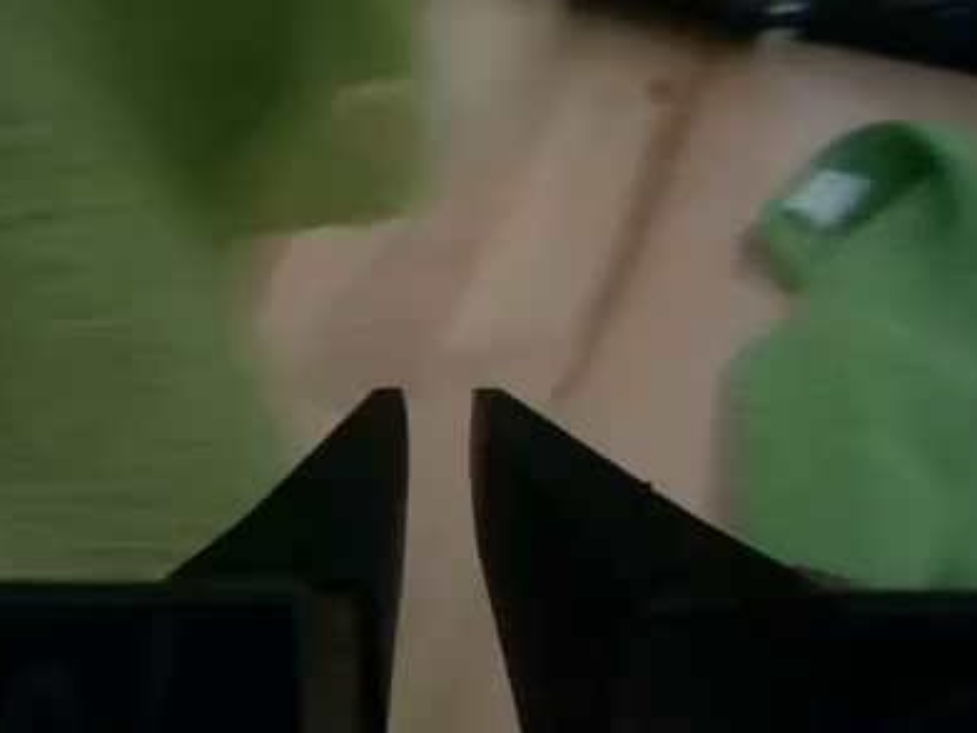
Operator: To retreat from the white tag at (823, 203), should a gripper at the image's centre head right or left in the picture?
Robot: Left.
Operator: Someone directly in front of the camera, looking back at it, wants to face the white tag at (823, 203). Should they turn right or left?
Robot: Left.
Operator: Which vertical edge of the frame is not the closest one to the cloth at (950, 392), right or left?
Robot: Left.
